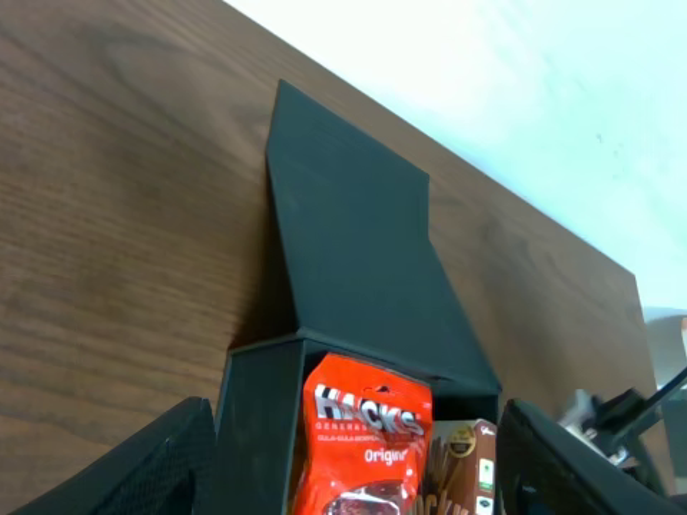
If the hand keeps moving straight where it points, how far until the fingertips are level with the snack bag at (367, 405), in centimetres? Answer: 15.2 centimetres
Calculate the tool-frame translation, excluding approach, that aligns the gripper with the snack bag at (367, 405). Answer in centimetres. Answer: 0.9 centimetres right; 14.0 centimetres down
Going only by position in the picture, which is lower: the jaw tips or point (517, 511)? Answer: point (517, 511)
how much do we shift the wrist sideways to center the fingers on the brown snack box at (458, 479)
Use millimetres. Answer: 76 millimetres right
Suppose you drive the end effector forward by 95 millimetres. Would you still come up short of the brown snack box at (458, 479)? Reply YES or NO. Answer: YES
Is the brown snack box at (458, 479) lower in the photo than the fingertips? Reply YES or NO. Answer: YES
